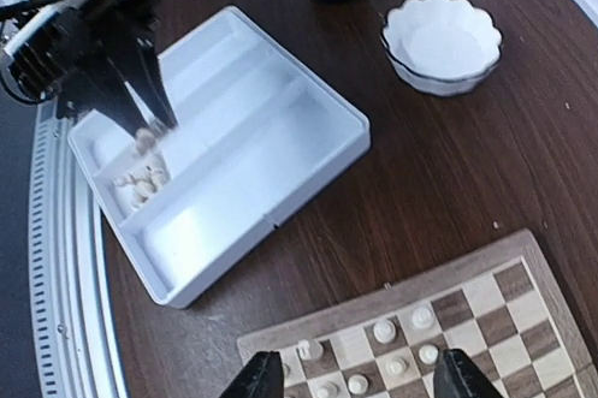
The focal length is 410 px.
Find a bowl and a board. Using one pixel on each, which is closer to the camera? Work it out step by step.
Bowl: at (440, 41), depth ≈ 48.3 cm
Board: at (499, 309), depth ≈ 32.1 cm
Depths: 32.1 < 48.3
Closer to the camera: board
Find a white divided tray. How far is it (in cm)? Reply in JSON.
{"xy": [265, 135], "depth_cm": 44.6}
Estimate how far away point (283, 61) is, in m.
0.461
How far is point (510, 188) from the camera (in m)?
0.398
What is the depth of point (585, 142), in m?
0.414
